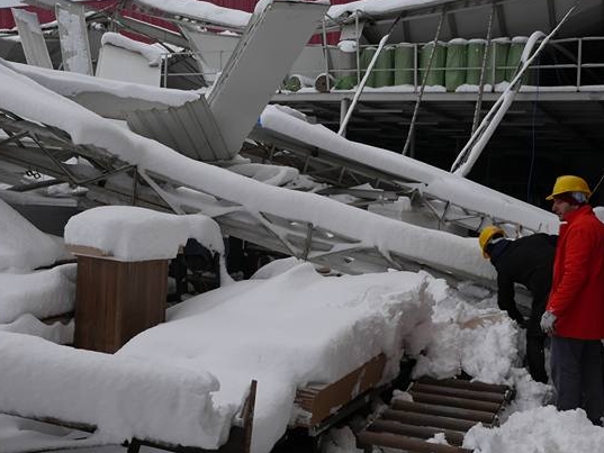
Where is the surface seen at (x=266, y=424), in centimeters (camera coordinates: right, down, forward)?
(-16, 89, 347)

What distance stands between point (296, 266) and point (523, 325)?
188 cm

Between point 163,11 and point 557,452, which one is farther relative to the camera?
point 163,11

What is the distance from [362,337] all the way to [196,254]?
4733 millimetres

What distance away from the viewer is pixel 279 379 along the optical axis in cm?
378

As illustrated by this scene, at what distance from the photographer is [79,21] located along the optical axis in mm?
15368

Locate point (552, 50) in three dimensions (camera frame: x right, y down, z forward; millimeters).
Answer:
(5052, -3570, 15770)

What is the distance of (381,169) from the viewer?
999cm

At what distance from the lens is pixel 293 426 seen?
3.85 m

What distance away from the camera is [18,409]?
290 centimetres

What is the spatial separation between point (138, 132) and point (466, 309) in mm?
4573

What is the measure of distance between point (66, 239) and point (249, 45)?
381cm

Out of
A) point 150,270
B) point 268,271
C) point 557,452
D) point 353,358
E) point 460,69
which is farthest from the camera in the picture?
point 460,69

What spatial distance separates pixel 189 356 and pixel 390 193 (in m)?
6.49

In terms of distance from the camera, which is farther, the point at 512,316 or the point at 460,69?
the point at 460,69

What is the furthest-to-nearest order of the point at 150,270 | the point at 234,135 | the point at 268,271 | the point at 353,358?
the point at 234,135
the point at 268,271
the point at 150,270
the point at 353,358

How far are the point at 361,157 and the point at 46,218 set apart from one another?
4.15m

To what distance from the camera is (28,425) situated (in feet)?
10.5

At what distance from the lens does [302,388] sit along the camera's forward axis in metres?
3.89

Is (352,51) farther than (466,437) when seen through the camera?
Yes

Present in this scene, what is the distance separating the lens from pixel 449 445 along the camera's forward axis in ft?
13.1

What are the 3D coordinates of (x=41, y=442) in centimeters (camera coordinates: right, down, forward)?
(-106, 88, 307)

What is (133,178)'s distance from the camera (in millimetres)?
7239
